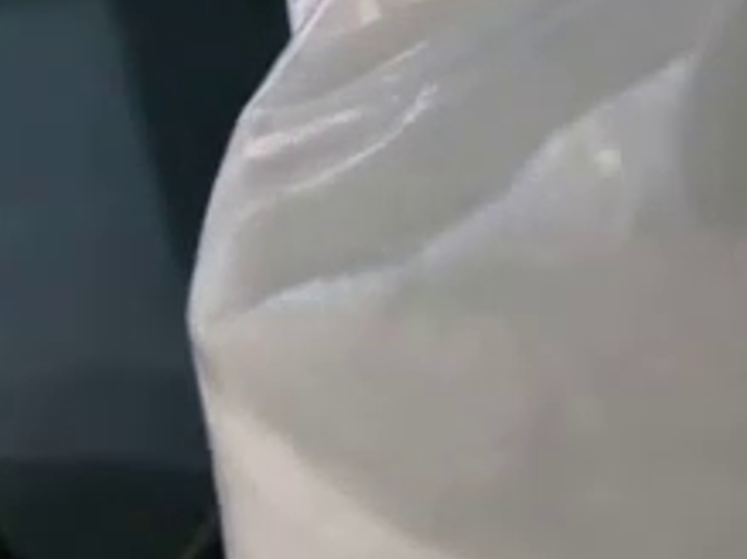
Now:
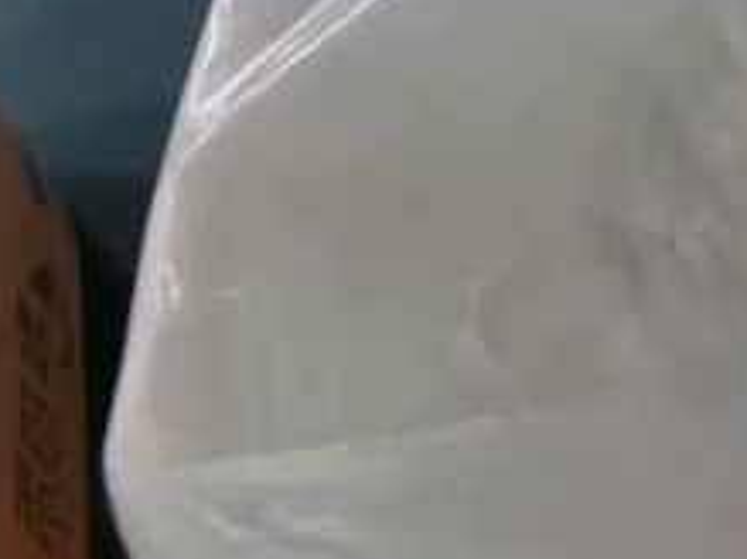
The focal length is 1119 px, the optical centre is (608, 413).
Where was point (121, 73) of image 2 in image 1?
[20, 392]
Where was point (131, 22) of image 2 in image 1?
[29, 337]
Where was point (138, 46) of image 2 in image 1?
[37, 362]
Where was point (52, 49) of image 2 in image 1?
out of view
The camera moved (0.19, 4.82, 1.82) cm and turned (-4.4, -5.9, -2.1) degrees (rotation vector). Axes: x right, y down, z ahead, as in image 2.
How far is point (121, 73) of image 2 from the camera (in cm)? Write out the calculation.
Match in image 1: (20, 392)
Lens distortion: small
Corrected for the turn = (20, 392) rotated by (4.4, 5.9, 2.1) degrees = (160, 290)
Parallax in y = 290 - 73 = 217 px
Pixels from centre = 290 - 413 = -123 px
Depth = (focal length * move down - pixels from centre * move ahead) / parallax = (1119 * 4.82 - (-123) * 1.82) / 217 = (5393.58 - (-223.86)) / 217 = 5617.44 / 217 = 25.9 cm
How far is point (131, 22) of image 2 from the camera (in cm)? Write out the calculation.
Match in image 1: (29, 337)
Lens distortion: small
Corrected for the turn = (29, 337) rotated by (4.4, 5.9, 2.1) degrees = (168, 237)
Parallax in y = 237 - 22 = 215 px
Pixels from centre = 237 - 413 = -176 px
Depth = (focal length * move down - pixels from centre * move ahead) / parallax = (1119 * 4.82 - (-176) * 1.82) / 215 = (5393.58 - (-320.32)) / 215 = 5713.9 / 215 = 26.6 cm
